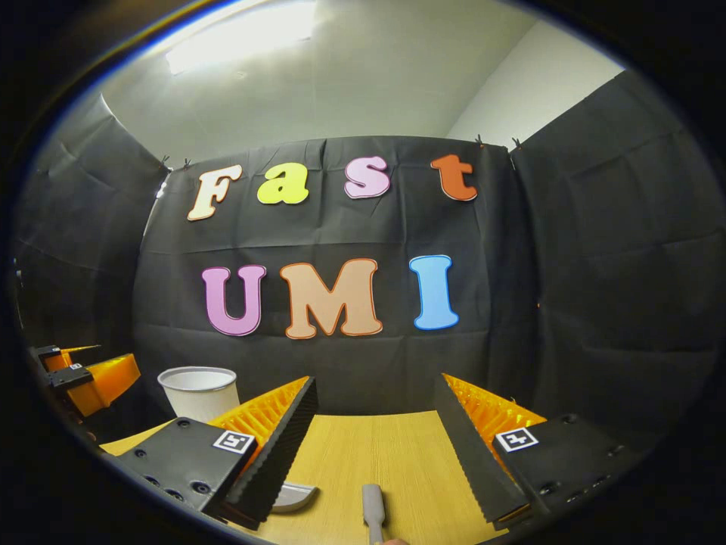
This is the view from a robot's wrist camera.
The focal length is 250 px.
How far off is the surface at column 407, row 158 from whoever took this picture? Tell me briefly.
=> Approximately 853 millimeters.
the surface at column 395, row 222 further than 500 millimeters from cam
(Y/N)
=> Y
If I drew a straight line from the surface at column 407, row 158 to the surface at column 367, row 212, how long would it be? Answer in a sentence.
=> My estimate is 306 millimeters.
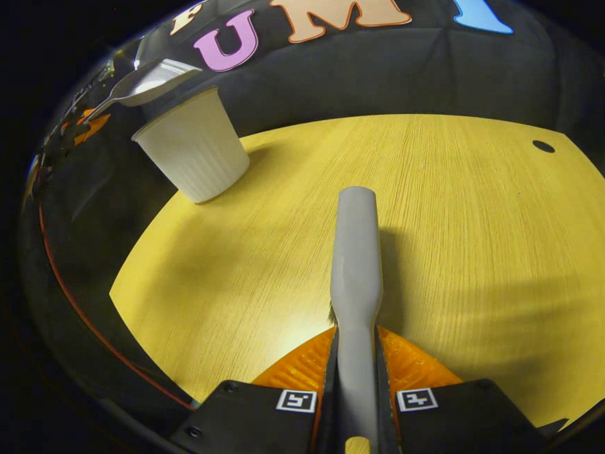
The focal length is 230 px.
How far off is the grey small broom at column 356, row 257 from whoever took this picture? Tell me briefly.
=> Approximately 117 millimeters.
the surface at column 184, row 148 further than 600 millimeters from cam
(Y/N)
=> N
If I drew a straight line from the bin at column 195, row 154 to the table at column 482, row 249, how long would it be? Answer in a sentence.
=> My estimate is 374 millimeters.
